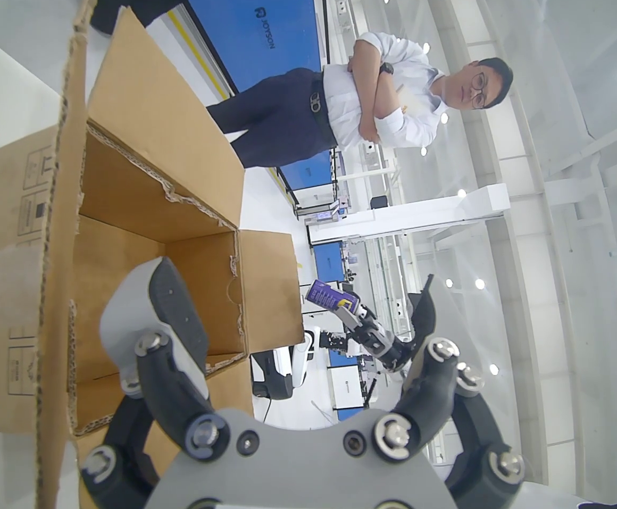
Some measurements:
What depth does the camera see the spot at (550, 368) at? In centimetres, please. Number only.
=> 385.1
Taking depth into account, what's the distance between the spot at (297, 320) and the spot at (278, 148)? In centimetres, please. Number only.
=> 87.8
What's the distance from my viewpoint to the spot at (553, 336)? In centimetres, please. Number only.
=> 388.5
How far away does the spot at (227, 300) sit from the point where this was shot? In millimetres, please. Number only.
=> 444
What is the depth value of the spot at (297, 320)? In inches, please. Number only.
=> 20.3
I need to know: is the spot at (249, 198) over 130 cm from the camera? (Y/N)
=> Y
